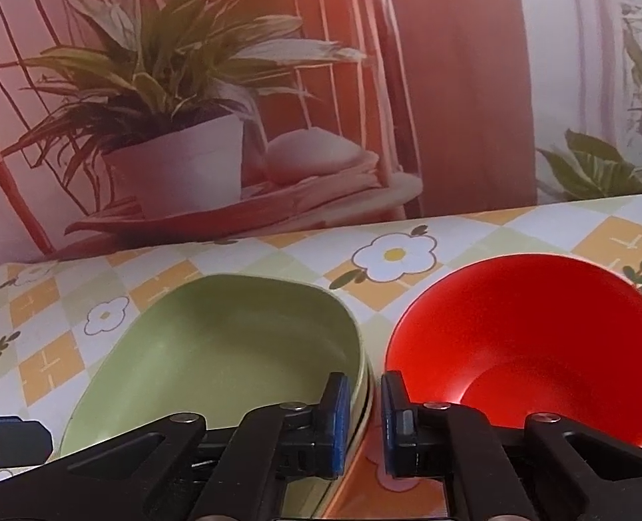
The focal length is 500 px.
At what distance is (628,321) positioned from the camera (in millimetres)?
184

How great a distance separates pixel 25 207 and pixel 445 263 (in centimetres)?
44.1

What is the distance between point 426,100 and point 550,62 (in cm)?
11.9

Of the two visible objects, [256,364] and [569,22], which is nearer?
[256,364]

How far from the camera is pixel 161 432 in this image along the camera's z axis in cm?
8.7

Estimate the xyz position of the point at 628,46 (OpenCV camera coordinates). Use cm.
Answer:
(27.3, -19.6, 35.6)

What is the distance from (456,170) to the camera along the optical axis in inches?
17.99

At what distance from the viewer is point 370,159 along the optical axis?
1.498 feet

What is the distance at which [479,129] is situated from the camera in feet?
1.41

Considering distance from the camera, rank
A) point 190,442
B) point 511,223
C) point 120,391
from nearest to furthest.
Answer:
point 190,442, point 120,391, point 511,223

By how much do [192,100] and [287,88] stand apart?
0.09m

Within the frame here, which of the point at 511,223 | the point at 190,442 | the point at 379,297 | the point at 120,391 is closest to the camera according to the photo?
the point at 190,442

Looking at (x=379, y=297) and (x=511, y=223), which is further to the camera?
(x=511, y=223)

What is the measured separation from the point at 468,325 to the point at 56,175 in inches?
16.82

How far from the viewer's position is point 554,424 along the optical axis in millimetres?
83

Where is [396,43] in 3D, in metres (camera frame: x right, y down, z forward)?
(0.060, -0.181, 0.383)

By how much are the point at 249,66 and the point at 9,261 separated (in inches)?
15.01

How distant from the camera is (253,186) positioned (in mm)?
466

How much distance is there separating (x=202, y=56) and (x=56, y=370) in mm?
274

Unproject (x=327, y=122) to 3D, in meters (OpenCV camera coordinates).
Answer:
(0.004, -0.124, 0.437)

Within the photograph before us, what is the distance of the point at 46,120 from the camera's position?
1.341 feet

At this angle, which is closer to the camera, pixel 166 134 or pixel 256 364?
pixel 256 364

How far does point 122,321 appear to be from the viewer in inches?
13.76
